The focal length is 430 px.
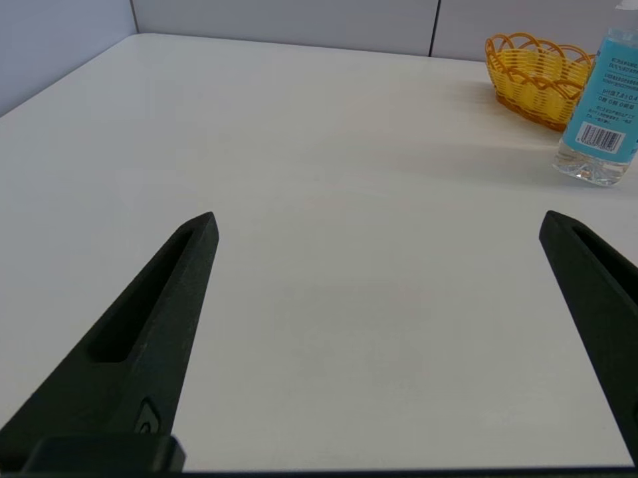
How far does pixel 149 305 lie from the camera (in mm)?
90

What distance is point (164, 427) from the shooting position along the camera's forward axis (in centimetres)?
8.1

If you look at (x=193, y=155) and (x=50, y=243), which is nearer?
(x=50, y=243)

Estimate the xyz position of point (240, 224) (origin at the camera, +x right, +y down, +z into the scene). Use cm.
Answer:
(-5.1, -0.9, 28.5)

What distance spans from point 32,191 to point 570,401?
350 mm

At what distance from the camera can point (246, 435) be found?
17.8 centimetres

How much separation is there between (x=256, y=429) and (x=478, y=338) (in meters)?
0.119

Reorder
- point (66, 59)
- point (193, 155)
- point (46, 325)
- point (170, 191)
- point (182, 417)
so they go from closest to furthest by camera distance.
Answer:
1. point (182, 417)
2. point (46, 325)
3. point (170, 191)
4. point (193, 155)
5. point (66, 59)

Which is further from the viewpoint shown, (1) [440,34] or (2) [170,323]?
(1) [440,34]

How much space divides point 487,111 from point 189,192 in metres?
0.321

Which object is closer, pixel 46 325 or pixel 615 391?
pixel 615 391

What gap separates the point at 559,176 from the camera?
34.6 centimetres

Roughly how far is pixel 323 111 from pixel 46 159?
239 millimetres

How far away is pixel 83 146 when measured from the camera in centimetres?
35.8

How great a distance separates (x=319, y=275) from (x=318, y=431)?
0.093 m

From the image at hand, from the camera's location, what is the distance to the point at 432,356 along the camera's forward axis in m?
0.209

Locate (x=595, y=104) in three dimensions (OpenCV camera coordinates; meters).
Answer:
(0.208, -0.102, 0.306)

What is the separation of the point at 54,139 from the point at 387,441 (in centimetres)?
34.8

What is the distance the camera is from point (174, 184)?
32.0cm

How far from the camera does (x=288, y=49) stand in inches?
22.74

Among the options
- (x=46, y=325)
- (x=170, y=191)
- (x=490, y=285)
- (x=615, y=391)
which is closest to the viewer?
(x=615, y=391)

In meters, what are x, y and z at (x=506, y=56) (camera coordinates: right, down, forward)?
(0.219, -0.214, 0.484)

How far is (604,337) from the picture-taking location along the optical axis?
86 millimetres
